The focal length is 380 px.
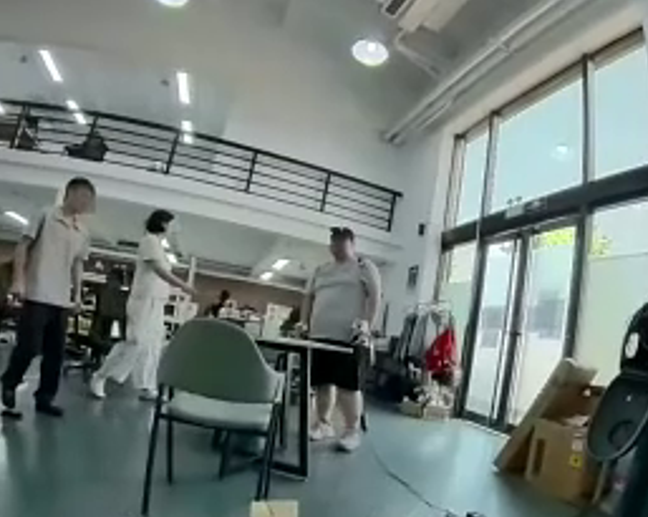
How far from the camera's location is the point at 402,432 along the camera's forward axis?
10.676 ft

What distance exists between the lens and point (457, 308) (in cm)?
495.4

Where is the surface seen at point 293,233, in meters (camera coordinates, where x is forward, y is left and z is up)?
(6.216, 0.487, 0.409)

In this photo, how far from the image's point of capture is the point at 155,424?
4.455 feet

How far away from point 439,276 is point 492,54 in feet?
10.371

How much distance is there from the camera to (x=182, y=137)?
20.934ft

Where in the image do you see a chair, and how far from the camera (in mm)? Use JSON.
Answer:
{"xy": [213, 394], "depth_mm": 1278}

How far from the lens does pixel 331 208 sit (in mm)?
6559

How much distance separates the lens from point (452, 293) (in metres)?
5.149

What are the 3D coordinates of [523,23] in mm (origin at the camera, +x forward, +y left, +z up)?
(3890, -2181, 2852)

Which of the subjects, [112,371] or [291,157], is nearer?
[112,371]

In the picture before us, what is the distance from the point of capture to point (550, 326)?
133.86 inches

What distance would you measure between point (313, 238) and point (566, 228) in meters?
3.827

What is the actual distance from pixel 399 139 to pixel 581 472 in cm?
632.9

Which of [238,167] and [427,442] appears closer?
[427,442]

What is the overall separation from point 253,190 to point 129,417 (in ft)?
14.389

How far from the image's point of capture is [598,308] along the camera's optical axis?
114.84 inches

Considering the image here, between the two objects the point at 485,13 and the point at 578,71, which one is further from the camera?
the point at 485,13
